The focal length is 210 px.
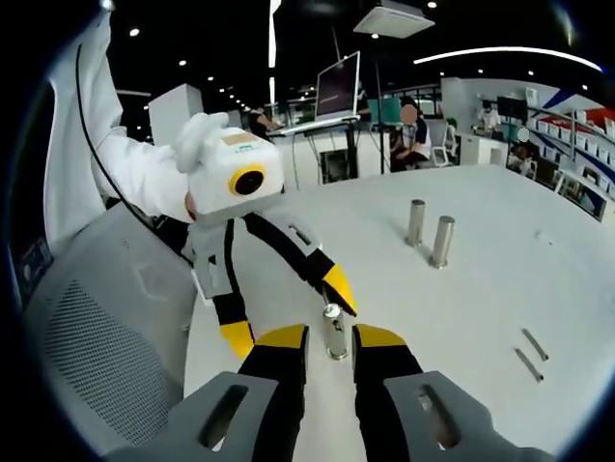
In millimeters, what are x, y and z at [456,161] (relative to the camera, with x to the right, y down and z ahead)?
(2466, -1184, 2644)

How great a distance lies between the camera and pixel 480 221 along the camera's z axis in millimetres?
281

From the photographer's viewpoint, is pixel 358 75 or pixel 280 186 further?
pixel 358 75

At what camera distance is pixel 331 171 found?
2533 mm

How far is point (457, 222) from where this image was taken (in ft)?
0.96

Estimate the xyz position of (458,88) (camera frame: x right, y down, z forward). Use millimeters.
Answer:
(3805, -3760, 3239)

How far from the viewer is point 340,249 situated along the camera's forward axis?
284 mm

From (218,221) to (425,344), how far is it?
0.20m

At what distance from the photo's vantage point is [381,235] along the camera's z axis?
0.30 m

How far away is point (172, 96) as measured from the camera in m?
2.86

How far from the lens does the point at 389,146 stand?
1989 mm

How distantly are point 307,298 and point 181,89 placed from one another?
15.678 feet

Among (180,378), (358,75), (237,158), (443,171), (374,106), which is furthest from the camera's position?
(374,106)

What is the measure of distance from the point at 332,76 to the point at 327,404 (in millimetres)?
914

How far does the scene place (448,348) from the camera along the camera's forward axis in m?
0.13

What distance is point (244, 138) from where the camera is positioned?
12.9 centimetres

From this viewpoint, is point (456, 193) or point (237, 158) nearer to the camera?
point (237, 158)

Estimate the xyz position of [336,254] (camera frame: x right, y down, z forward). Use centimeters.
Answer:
(3.9, 3.2, 27.5)

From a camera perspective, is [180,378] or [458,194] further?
[458,194]

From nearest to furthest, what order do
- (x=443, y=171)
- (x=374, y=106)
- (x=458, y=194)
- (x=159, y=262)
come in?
(x=159, y=262)
(x=458, y=194)
(x=443, y=171)
(x=374, y=106)

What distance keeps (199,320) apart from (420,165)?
2.49 metres

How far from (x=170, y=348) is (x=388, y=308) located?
0.810ft

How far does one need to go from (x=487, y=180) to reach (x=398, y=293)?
0.60m
